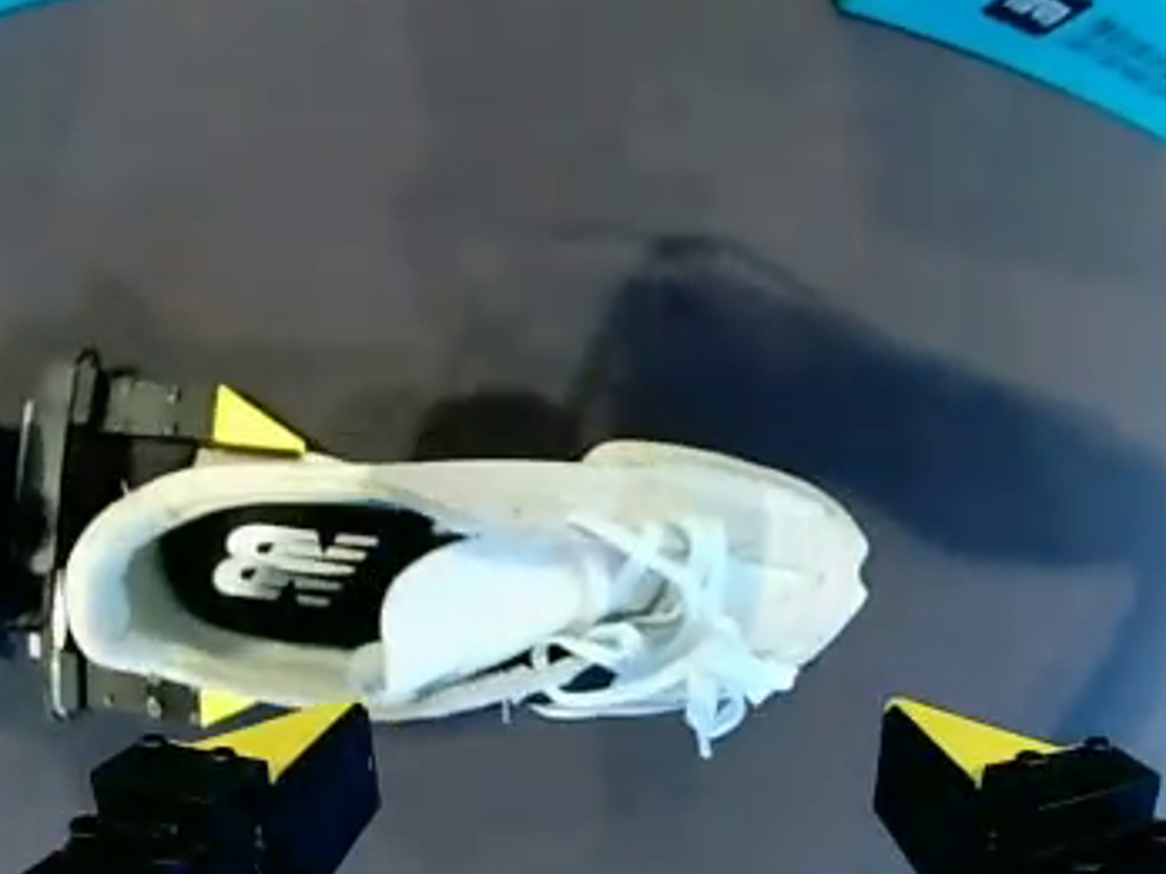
Q: Across, is the white tongue bigger than 0.7 in?
A: Yes.
Q: For the black insole and the white tongue, which is farther from the camera? Reply in plain English.
A: Probably the black insole.
Q: Estimate the true distance between the white tongue at pixel (484, 601) and the shoe at pixel (644, 577). Roughly is fine. Reply in plain English.
A: Just about 2 in.
